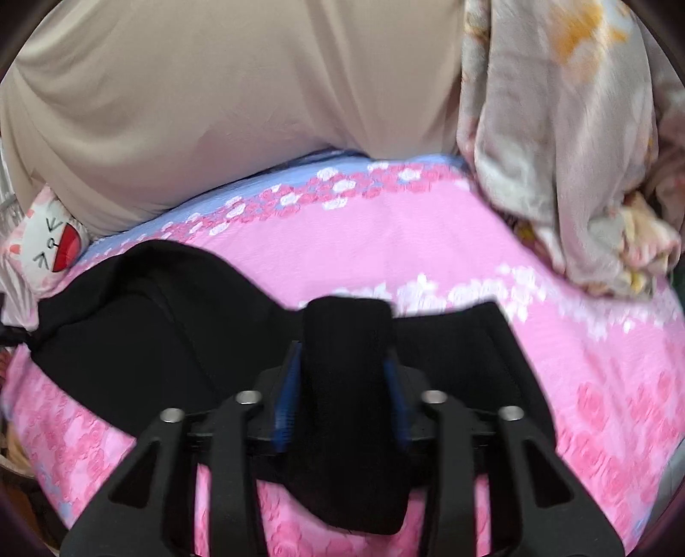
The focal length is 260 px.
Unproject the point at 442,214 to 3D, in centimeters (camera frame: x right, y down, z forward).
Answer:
(12.3, -7.8, 29.9)

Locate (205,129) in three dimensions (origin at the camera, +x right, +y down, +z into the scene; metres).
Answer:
(-0.247, -0.272, 0.378)

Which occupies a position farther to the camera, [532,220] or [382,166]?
[382,166]

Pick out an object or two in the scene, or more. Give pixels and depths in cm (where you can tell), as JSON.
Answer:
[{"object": "beige curtain", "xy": [214, 107], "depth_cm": 34.8}, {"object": "pants", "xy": [150, 321]}, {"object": "crumpled floral blanket", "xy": [578, 150]}, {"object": "black cloth", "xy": [346, 342], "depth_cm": 12.6}]

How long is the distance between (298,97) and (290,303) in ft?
1.168

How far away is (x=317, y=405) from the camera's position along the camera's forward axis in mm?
109

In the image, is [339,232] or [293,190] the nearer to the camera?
[339,232]

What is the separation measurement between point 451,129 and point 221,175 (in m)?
0.461

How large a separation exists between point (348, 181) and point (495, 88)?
27.8 cm

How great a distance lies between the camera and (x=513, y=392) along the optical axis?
0.387 feet

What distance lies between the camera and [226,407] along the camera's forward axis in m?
0.071

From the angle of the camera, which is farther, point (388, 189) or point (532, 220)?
point (388, 189)

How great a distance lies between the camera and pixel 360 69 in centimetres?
31.5

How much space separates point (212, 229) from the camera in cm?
41.1

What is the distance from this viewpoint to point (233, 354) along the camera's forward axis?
7.27 inches

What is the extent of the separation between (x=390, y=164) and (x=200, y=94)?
0.367m

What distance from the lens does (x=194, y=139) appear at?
387mm

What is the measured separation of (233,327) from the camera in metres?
0.201
